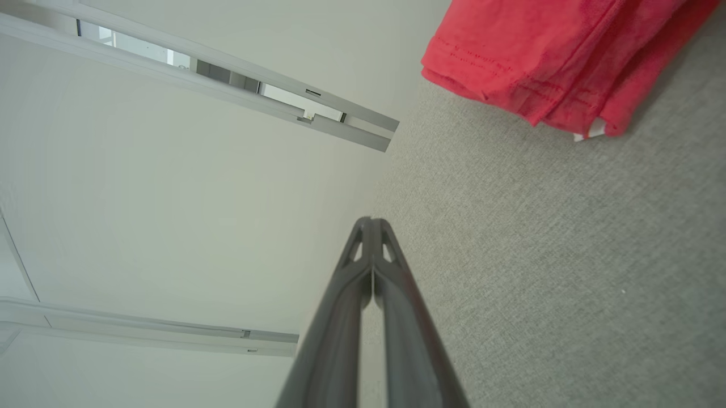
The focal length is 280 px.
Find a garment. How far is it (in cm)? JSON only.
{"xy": [560, 60], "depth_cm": 11.4}
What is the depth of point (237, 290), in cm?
105.6
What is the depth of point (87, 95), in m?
0.615
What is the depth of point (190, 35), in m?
0.574
